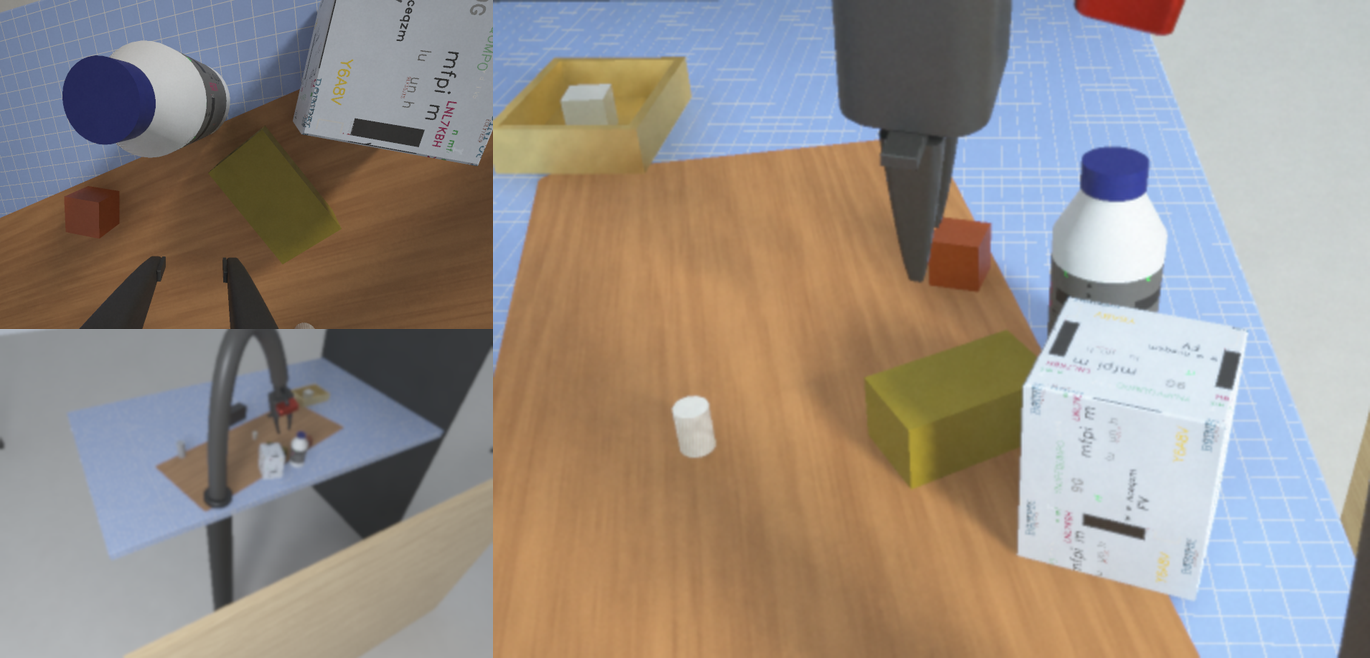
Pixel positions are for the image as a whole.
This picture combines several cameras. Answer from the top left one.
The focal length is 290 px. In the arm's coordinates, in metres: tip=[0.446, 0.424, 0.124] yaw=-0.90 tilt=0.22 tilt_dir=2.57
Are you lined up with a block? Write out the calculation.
Block: pixel (275, 196)
Where the gripper would land: (221, 211)
Error right in the picture: about 0.040 m
Error up in the picture: about 0.026 m
Picture right, in the arm's axes = (cos(yaw), sin(yaw)) = (cos(-0.90), sin(-0.90)) = (0.622, -0.783)
Picture up, in the arm's axes = (-sin(yaw), cos(yaw)) = (0.783, 0.622)
Move = error right * picture right + error up * picture up = 0.040 * (0.622, -0.783) + 0.026 * (0.783, 0.622) = (0.045, -0.015) m
Goal = tip + move = (0.446, 0.424) + (0.045, -0.015) = (0.491, 0.409) m
Length of the move = sqrt(0.045^2 + (-0.015)^2) = 0.047 m
Lined up (within 0.02 m)? 0.047 >= 0.02, so no
